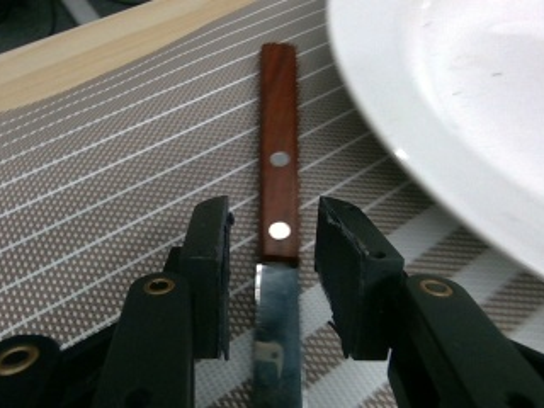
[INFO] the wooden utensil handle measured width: 0.5 in.
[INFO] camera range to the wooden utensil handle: 5.4 in.
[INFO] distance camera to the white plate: 6.1 in.
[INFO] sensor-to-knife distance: 4.2 in.
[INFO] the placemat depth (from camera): 5.3 in.
